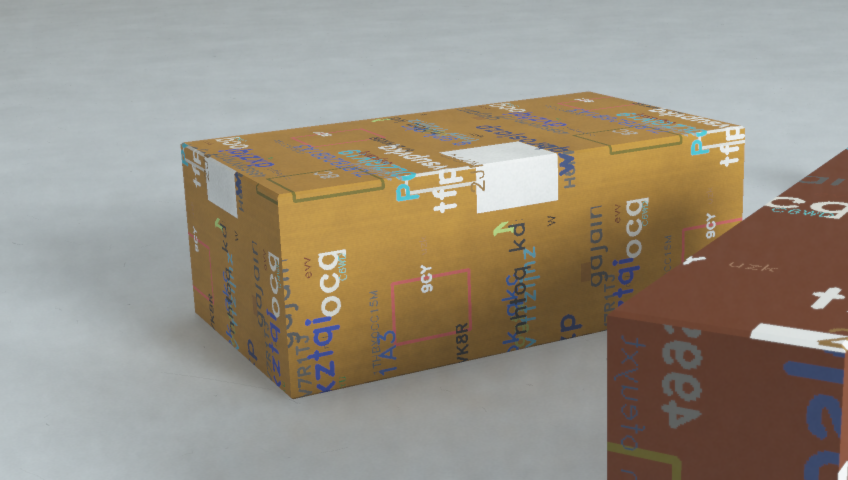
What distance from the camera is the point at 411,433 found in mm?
363

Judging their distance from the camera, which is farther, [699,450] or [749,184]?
[749,184]

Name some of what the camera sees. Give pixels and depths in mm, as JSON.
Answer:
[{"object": "box", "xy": [447, 230], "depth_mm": 400}]

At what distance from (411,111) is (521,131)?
0.41m

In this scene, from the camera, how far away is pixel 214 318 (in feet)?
1.47

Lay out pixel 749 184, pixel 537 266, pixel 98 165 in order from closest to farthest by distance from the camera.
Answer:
pixel 537 266
pixel 749 184
pixel 98 165

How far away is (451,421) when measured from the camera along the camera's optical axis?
370 millimetres

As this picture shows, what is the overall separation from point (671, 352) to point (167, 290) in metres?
0.32

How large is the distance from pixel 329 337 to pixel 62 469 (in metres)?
0.09

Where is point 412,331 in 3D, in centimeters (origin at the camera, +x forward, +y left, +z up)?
(40.3, 0.4, -2.8)

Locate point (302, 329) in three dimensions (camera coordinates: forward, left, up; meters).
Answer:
(0.385, 0.035, -0.026)

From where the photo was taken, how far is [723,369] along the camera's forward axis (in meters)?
0.20

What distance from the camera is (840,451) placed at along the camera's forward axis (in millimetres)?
195

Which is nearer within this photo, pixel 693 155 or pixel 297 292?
pixel 297 292

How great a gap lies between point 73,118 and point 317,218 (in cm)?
53.6

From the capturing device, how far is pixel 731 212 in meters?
0.45

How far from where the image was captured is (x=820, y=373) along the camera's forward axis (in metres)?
0.19

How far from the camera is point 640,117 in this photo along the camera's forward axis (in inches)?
18.33
